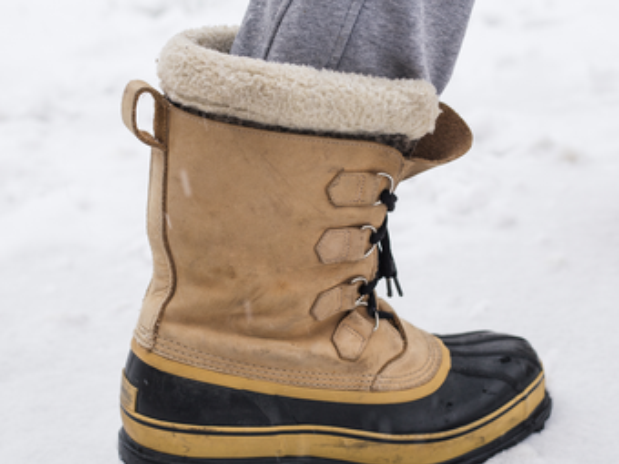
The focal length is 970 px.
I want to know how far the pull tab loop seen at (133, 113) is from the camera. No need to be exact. 65 cm.
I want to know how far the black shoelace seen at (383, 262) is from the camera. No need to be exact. 77 cm.
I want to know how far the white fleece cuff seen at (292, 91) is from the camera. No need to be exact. 63 cm.
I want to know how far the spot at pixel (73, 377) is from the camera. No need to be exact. 90 cm.
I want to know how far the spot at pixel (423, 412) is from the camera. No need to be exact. 75 cm.
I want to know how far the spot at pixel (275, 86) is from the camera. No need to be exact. 63 cm.
